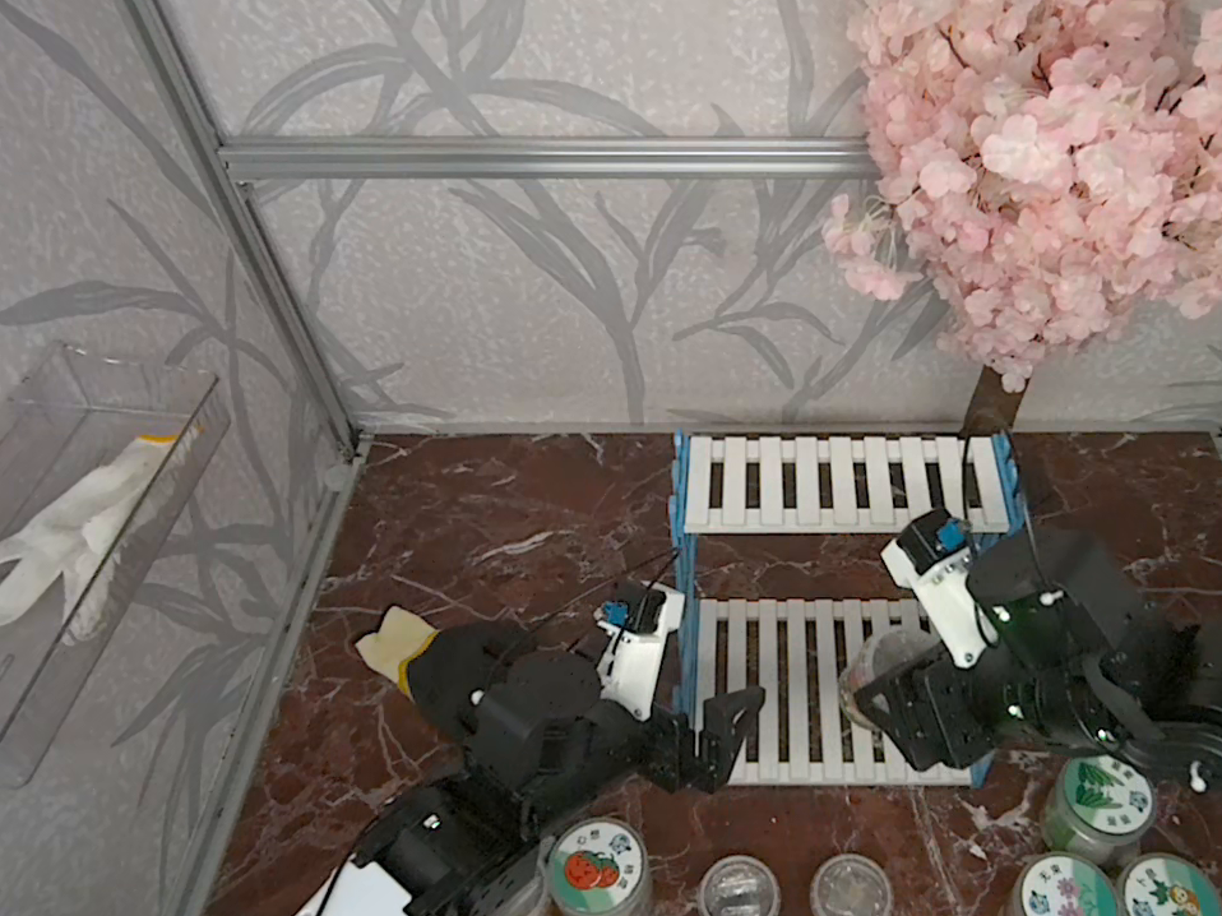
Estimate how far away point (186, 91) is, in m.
0.892
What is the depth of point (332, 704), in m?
0.985
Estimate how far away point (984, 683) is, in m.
0.551
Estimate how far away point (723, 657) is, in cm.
99.7
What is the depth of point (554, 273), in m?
1.092
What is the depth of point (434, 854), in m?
0.536
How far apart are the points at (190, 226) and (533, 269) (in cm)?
34.4
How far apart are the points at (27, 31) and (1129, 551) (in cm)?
116.6
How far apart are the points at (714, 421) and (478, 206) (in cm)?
39.5
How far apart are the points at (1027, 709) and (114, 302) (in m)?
0.847
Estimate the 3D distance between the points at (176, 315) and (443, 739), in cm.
49.7
